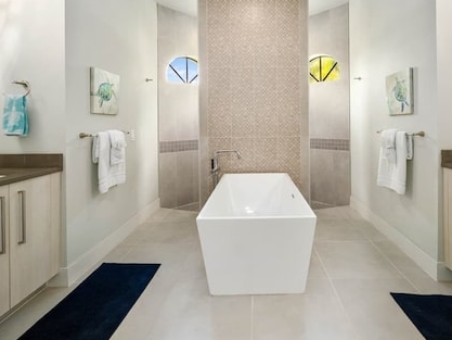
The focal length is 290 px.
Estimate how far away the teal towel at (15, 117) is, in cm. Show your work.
Edges: (15, 94), (15, 135)
Actual size ≈ 30.1 cm
Apparent size = 135 - 94 = 41 px
Distance from the camera = focal length × actual size / apparent size = 290 × 30.1 / 41 = 212.9 cm
